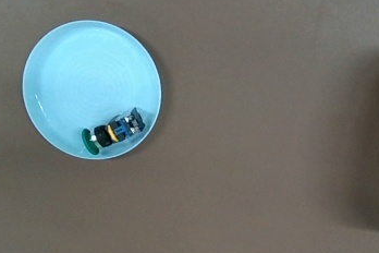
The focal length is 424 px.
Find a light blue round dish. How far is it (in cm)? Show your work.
Location: (63, 82)
Edges: (22, 90), (161, 90)
Size in pixels = 161 - 22 = 139 px
Real size ≈ 18.7 cm
Distance from the camera = focal length * real size / size in pixels = 424 * 18.7 / 139 = 57.0 cm
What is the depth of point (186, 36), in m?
0.55
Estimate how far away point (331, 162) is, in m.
0.59
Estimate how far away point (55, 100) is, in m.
0.58
